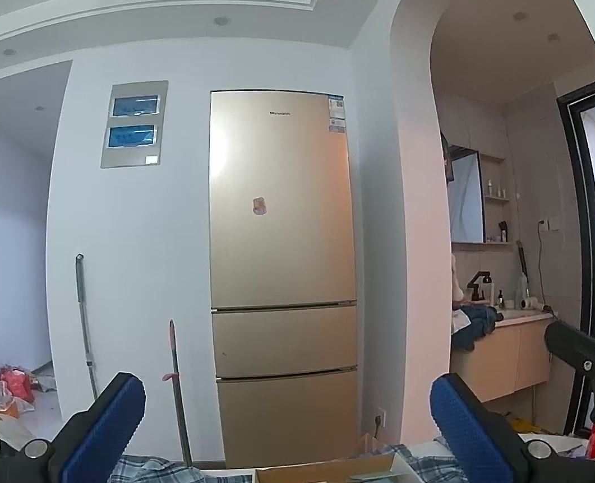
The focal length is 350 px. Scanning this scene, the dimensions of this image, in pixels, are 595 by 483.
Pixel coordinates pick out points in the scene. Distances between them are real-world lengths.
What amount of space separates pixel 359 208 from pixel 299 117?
72.9cm

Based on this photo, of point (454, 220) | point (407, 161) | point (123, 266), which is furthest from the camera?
point (454, 220)

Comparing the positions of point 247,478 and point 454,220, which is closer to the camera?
point 247,478

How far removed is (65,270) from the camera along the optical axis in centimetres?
148.2

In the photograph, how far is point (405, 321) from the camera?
4.537 ft

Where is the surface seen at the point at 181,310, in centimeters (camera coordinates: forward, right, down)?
(159.3, -56.4, 33.1)

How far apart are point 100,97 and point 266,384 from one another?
67.84 inches

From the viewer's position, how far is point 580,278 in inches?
59.95

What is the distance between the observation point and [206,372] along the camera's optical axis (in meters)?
1.586

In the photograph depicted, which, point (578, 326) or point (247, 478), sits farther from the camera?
point (578, 326)

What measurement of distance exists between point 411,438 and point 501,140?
202.7cm

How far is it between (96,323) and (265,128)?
4.074ft

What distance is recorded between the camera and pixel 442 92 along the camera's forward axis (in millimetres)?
2016

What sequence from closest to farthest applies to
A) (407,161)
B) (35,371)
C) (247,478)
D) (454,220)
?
(247,478) → (407,161) → (454,220) → (35,371)

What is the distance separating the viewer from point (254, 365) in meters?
1.142

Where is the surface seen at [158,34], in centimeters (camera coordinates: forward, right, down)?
(164.3, -79.5, -124.1)

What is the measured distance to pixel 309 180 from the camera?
1.246m

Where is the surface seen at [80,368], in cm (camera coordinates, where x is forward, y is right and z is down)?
(144.5, -113.3, 63.9)

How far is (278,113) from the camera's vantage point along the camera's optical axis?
1.245 m

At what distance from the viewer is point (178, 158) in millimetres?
1657

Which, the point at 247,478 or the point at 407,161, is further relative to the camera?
the point at 407,161

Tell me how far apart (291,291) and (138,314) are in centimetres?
85.9

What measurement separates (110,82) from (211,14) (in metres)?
0.677
